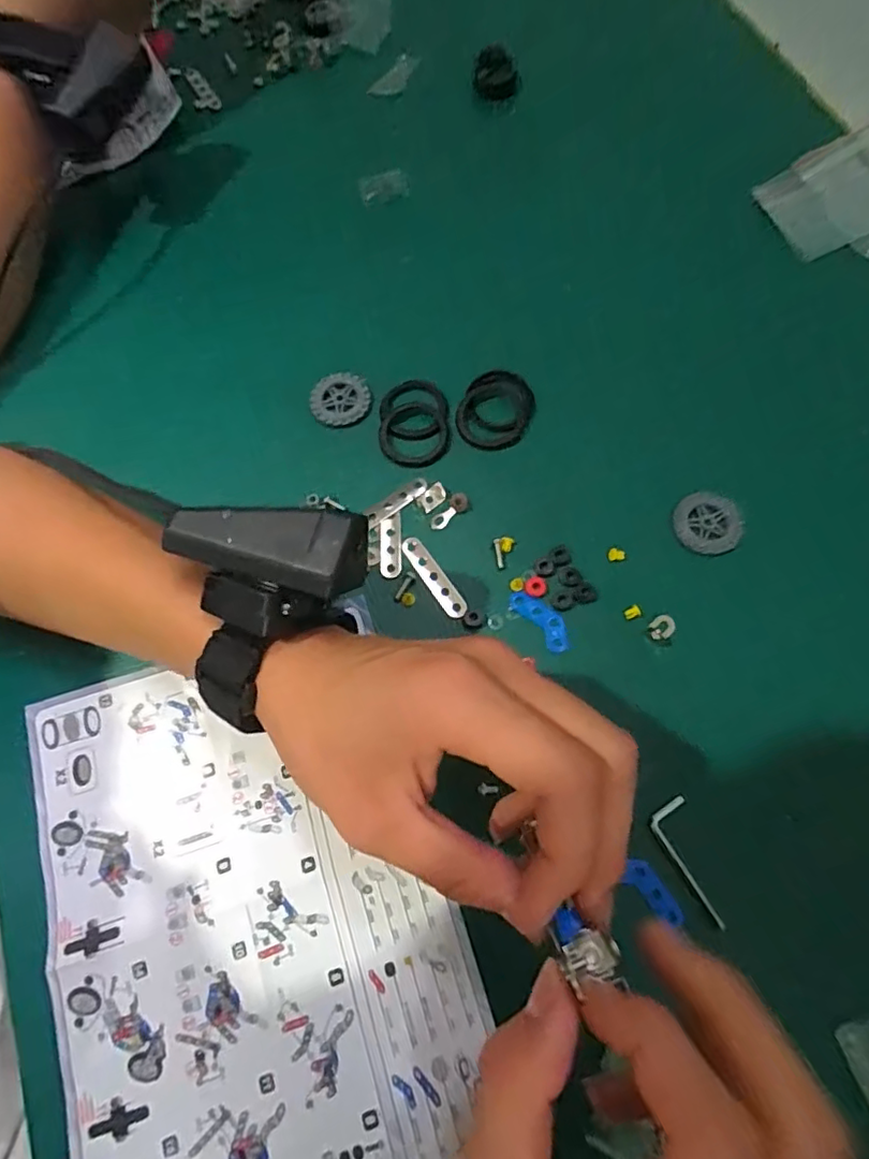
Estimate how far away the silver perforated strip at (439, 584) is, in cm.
31.3
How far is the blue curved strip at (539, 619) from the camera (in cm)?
30.3
